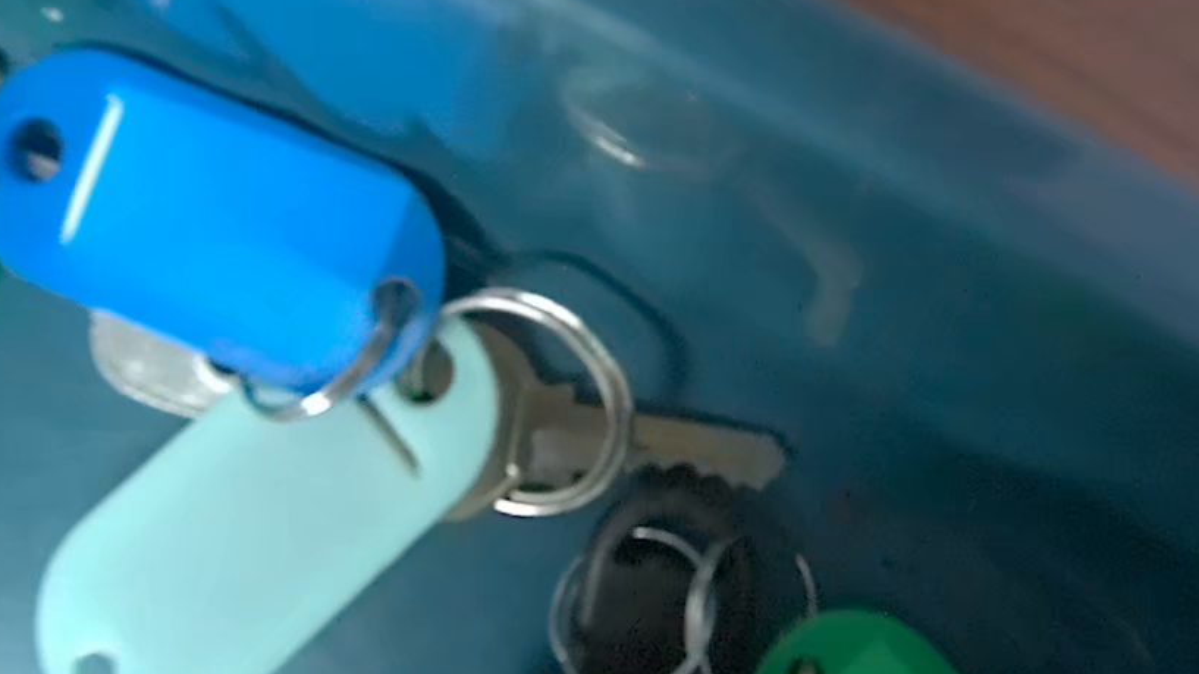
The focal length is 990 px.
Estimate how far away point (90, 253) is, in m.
0.092
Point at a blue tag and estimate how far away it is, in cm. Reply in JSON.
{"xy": [162, 203], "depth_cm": 9.2}
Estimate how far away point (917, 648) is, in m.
0.101
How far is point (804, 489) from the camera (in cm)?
10.4
